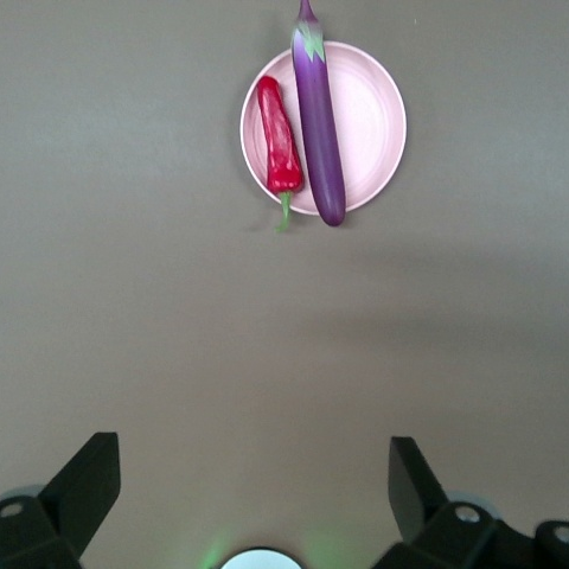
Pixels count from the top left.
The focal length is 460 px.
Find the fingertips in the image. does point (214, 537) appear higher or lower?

lower

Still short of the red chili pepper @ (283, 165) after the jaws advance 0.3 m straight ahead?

yes

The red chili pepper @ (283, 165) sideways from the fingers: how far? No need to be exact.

right by 1 cm

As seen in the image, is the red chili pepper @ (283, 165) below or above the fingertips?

above

